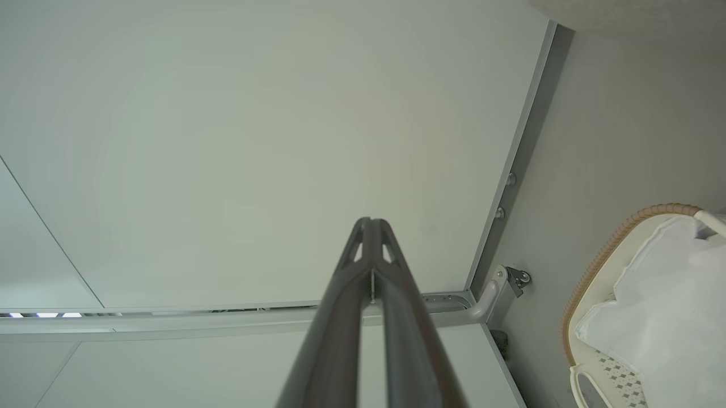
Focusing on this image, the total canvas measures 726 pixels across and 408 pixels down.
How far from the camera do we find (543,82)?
661mm

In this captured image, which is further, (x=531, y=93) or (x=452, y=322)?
(x=452, y=322)

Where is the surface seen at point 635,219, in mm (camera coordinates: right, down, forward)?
(328, 20, 322)

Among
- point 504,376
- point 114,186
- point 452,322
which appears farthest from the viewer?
point 452,322

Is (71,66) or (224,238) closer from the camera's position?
(71,66)

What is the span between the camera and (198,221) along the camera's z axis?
0.70m

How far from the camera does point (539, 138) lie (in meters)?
0.68

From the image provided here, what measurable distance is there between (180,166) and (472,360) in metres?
0.88

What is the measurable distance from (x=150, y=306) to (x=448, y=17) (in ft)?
3.66

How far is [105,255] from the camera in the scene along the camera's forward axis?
72.9 cm

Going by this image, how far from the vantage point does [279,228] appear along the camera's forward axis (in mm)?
745

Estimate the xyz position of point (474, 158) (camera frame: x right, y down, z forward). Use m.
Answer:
(0.279, -0.110, 0.689)

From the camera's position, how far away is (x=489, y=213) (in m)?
0.79

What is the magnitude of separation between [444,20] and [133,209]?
82.0 cm

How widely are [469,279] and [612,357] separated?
0.53 meters

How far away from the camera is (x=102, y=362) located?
2.237ft

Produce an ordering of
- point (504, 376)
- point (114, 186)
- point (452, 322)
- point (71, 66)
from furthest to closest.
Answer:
point (452, 322), point (504, 376), point (114, 186), point (71, 66)

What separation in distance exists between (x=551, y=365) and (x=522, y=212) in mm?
382

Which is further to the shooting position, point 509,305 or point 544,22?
point 509,305

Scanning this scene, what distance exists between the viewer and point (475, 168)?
70.4cm

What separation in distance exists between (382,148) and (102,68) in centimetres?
57.7

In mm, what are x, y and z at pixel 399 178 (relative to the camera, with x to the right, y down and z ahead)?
(95, -61, 705)

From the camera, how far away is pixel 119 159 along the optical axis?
1.969 ft
